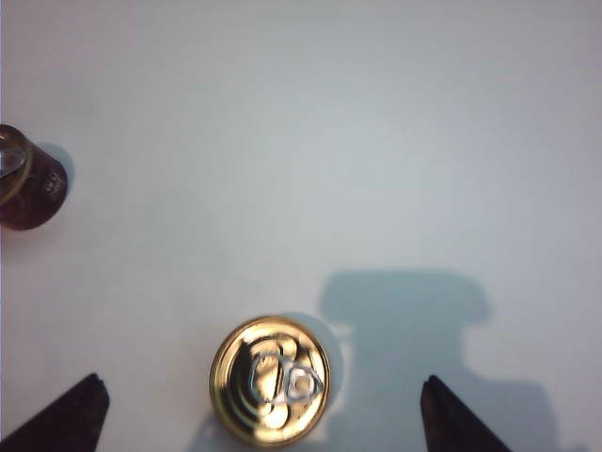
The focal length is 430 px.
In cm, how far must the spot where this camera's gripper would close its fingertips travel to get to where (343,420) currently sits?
13.5

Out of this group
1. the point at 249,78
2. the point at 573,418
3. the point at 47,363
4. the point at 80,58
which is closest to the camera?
the point at 573,418

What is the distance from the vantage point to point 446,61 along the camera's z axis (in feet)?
0.90

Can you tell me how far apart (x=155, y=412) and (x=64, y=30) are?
27.8 centimetres

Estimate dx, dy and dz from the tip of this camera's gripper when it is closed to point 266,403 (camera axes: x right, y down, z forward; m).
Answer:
(-0.008, 0.039, 0.088)

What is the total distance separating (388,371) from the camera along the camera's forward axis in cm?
21.9

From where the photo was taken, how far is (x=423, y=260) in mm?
235

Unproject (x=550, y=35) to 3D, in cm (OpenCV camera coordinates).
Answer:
(15.5, -12.0, 27.2)

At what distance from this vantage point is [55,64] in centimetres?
30.8

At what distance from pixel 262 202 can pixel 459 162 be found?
118 millimetres

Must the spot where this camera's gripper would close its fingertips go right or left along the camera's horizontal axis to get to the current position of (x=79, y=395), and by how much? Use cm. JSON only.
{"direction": "left", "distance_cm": 3.8}

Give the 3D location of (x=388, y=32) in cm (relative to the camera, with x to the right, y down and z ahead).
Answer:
(5.5, -12.8, 28.6)

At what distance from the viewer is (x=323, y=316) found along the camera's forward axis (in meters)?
0.23

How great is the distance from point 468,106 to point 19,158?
0.862 feet

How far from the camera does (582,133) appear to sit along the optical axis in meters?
0.25

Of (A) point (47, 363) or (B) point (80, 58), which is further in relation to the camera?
(B) point (80, 58)

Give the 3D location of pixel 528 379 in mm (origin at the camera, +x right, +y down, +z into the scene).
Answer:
(109, 76, 211)

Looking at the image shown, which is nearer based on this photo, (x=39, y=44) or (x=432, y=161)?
(x=432, y=161)

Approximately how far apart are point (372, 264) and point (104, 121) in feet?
0.66

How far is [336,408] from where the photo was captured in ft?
0.71

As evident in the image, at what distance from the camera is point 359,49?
28.4cm

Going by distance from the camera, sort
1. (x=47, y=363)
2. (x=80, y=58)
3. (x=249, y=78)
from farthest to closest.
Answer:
(x=80, y=58), (x=249, y=78), (x=47, y=363)

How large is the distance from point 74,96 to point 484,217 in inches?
10.97

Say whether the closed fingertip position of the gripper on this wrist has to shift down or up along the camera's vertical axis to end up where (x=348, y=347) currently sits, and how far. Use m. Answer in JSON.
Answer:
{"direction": "down", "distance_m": 0.027}

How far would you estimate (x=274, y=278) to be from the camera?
0.24 m

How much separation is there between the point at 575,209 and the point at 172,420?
0.796 ft

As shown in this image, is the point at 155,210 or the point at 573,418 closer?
the point at 573,418
